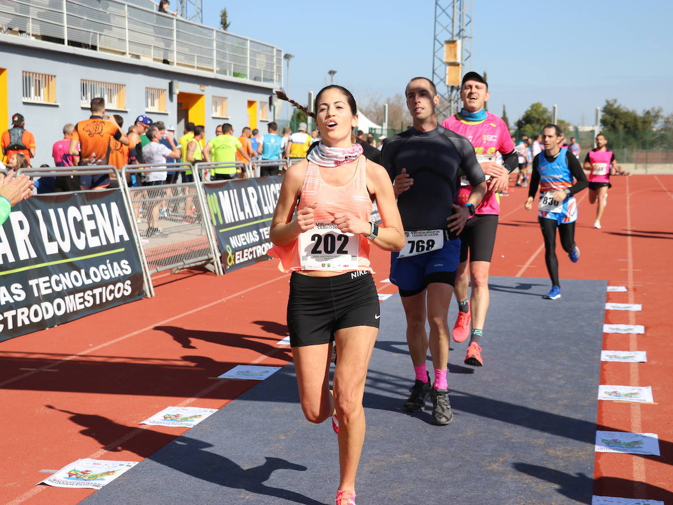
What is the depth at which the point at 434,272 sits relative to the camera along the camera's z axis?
5.46 meters

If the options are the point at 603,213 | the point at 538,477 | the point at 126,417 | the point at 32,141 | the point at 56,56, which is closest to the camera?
the point at 538,477

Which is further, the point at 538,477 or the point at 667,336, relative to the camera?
the point at 667,336

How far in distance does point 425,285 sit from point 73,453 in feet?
8.18

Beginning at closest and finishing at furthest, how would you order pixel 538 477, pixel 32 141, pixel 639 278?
pixel 538 477 → pixel 639 278 → pixel 32 141

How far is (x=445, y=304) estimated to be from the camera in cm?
544

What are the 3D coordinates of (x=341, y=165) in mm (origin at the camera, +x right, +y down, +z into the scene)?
(25, -429, 3959)

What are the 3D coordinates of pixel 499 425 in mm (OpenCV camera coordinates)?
(1082, 1149, 5349)

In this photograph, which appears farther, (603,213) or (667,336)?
(603,213)

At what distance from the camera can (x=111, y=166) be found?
32.9ft

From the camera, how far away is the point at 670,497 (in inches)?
162

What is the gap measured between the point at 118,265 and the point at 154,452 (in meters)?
5.15

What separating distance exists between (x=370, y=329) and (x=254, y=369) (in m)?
3.10

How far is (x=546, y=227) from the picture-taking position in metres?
9.86

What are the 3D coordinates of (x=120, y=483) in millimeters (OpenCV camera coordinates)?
(-1160, 1245, 4356)

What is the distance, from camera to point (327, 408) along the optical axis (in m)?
4.07

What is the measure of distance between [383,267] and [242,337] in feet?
16.6

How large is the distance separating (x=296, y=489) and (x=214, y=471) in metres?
0.54

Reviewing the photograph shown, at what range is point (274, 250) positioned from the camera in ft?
13.6

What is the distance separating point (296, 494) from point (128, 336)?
4351 millimetres

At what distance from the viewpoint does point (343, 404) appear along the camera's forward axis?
3.87 meters

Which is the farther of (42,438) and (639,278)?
(639,278)

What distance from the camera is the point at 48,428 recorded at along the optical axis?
5.35 m
